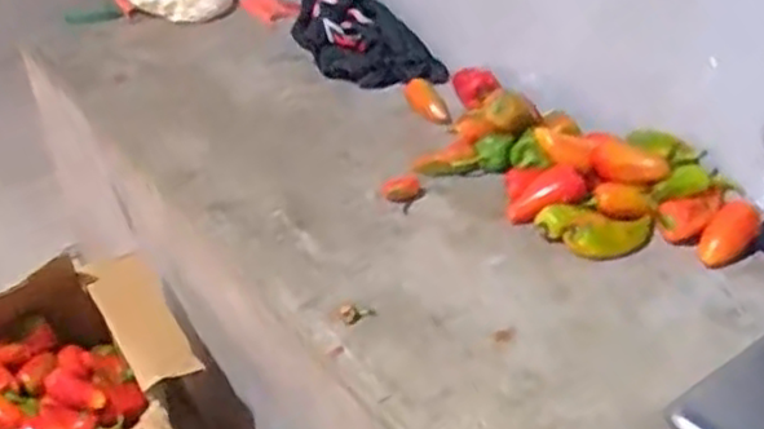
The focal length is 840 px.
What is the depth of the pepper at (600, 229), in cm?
84.5
